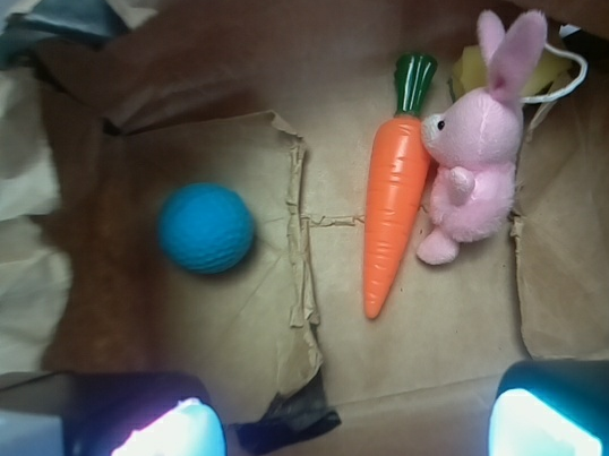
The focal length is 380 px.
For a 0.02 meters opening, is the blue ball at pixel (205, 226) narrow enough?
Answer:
no
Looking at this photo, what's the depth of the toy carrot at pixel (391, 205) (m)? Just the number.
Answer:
0.174
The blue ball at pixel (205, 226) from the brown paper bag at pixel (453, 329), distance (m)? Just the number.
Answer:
0.128
